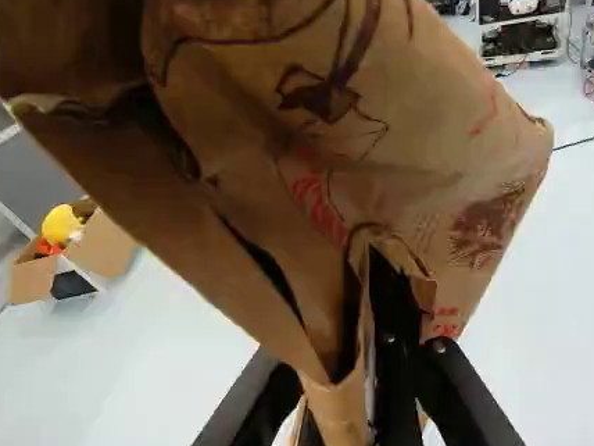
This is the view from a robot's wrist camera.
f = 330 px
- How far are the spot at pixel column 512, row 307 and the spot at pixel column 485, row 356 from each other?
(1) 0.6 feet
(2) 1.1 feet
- (1) 0.6 feet
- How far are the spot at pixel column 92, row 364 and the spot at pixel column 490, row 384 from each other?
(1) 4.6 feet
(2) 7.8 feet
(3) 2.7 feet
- (1) 4.6 feet
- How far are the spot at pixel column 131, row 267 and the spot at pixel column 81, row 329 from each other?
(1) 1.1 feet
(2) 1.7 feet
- (1) 1.1 feet
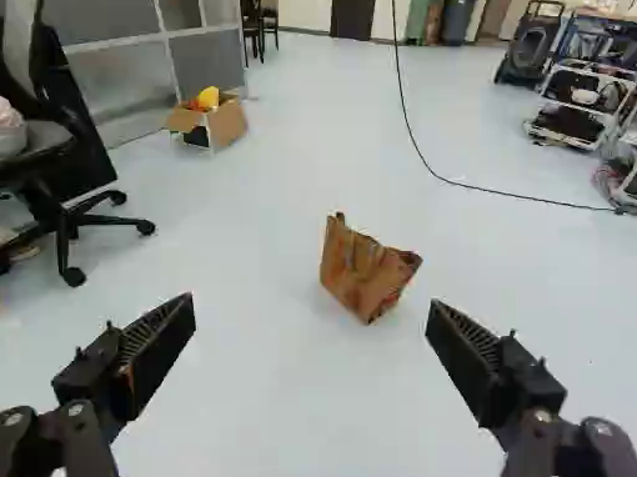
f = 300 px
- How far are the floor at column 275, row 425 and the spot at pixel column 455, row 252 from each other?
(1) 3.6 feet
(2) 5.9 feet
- (1) 3.6 feet
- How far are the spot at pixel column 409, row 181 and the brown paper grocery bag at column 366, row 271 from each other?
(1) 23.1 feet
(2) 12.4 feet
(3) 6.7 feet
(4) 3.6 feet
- (4) 3.6 feet
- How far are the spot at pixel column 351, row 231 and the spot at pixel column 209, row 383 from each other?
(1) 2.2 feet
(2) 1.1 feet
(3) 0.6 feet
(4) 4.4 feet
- (1) 2.2 feet
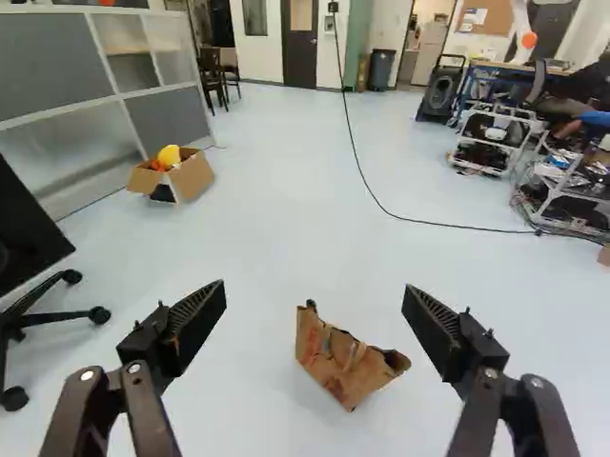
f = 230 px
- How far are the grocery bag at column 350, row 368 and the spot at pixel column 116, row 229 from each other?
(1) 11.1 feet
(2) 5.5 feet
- (2) 5.5 feet
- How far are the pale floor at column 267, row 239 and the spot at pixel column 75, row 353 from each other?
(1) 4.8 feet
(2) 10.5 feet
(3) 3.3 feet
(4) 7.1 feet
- (3) 3.3 feet
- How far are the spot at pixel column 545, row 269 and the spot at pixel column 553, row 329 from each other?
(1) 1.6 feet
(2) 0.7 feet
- (1) 1.6 feet
